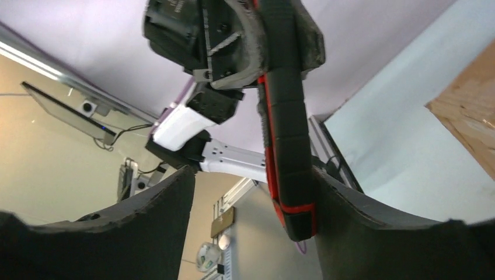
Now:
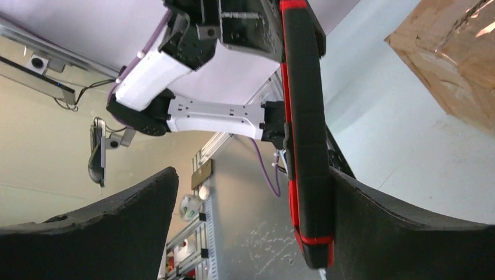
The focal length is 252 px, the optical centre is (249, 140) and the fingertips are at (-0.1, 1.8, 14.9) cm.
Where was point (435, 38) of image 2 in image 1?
[482, 109]
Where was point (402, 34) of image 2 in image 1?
[444, 102]
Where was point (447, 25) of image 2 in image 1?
[494, 97]
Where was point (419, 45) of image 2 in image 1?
[464, 114]
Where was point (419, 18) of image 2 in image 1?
[462, 88]
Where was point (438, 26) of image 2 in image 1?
[484, 98]
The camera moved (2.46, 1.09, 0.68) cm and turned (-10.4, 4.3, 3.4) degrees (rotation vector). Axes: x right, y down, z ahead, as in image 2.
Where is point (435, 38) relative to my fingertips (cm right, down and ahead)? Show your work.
In image 1: (482, 109)
Lens distortion: small
Without the rotation = (482, 109) rotated by (10.4, -4.3, -3.4) degrees = (455, 51)
Parallax in x = 455 − 435 = 20 px
Pixels from centre = 455 − 249 = 206 px
Depth = (focal length × move right − pixels from centre × move ahead) / parallax = (252 × 2.46 − 206 × 0.68) / 20 = (619.92 − 140.08) / 20 = 479.84 / 20 = 24.0 cm
Right of the camera ≈ 17.9 cm
Down from the camera ≈ -9.8 cm
Offset = (right, down, depth) − fingertips = (17.9, -9.8, 24.0) − (-0.1, 1.8, 14.9) = (18.0, -11.6, 9.1) cm
Between the fingers? no
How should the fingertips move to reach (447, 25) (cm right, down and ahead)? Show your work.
In image 1: (494, 97)
Lens distortion: small
Without the rotation = (494, 97) rotated by (10.4, -4.3, -3.4) degrees = (467, 39)
Parallax in x = 467 − 447 = 20 px
Pixels from centre = 467 − 249 = 218 px
Depth = (focal length × move right − pixels from centre × move ahead) / parallax = (252 × 2.46 − 218 × 0.68) / 20 = (619.92 − 148.24) / 20 = 471.68 / 20 = 23.6 cm
Right of the camera ≈ 18.8 cm
Down from the camera ≈ -10.9 cm
Offset = (right, down, depth) − fingertips = (18.8, -10.9, 23.6) − (-0.1, 1.8, 14.9) = (18.9, -12.7, 8.7) cm
Between the fingers? no
